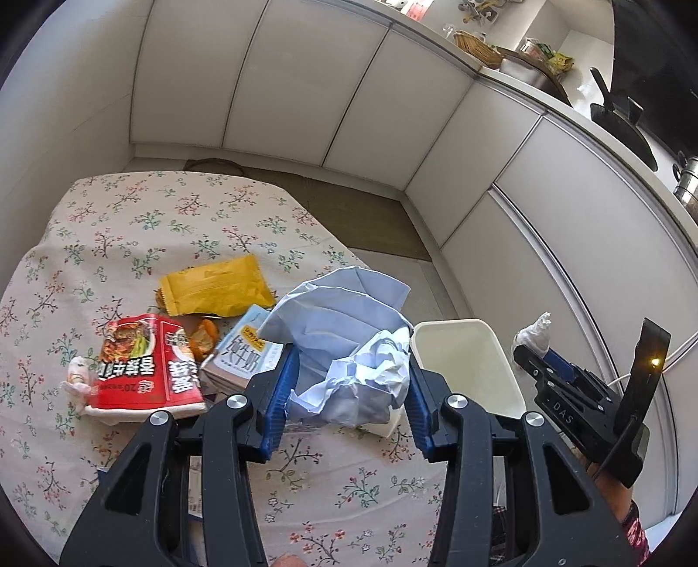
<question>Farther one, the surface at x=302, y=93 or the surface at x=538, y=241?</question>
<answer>surface at x=302, y=93</answer>
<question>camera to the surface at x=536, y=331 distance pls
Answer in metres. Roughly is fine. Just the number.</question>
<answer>0.20</answer>
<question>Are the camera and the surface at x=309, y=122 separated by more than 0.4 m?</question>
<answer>Yes.</answer>
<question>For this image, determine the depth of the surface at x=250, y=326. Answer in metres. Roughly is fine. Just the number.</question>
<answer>0.24</answer>
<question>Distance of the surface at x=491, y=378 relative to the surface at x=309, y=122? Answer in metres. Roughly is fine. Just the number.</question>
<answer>0.95</answer>
